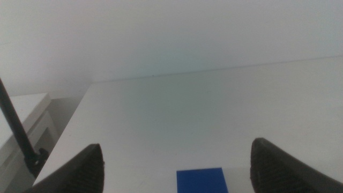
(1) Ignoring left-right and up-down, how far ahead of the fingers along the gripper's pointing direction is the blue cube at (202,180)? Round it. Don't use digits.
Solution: Eleven centimetres.
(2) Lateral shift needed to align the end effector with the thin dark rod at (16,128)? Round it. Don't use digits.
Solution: Twenty-nine centimetres left.
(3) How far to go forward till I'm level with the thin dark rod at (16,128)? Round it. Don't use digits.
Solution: Thirty centimetres.
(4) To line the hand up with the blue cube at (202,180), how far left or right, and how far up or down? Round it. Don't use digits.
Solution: Three centimetres right, ten centimetres down.
